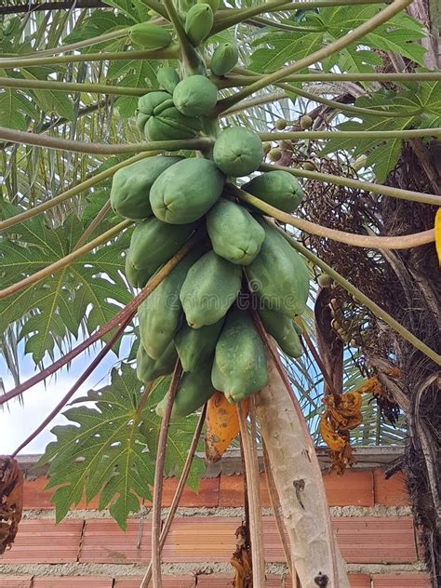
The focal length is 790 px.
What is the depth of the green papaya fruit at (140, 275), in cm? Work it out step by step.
Edge pixels: (125, 260), (151, 276)
Actual size ≈ 5.0 cm
Apparent size = √((151 - 125)² + (276 - 260)²) = 31 px
Depth = focal length · actual size / apparent size = 790 · 5.0 / 31 = 127.4 cm
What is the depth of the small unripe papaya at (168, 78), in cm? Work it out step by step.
Edge pixels: (172, 67), (160, 88)
Actual size ≈ 4.1 cm
Apparent size = √((172 - 160)² + (88 - 67)²) = 24 px
Depth = focal length · actual size / apparent size = 790 · 4.1 / 24 = 135.0 cm
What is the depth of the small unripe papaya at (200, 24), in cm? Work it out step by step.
Edge pixels: (201, 2), (195, 46)
Actual size ≈ 7.1 cm
Apparent size = √((201 - 195)² + (46 - 2)²) = 44 px
Depth = focal length · actual size / apparent size = 790 · 7.1 / 44 = 127.5 cm
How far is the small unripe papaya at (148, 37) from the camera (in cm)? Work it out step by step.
Edge pixels: (129, 35), (172, 35)
Actual size ≈ 7.2 cm
Apparent size = 172 - 129 = 43 px
Depth = focal length · actual size / apparent size = 790 · 7.2 / 43 = 132.3 cm
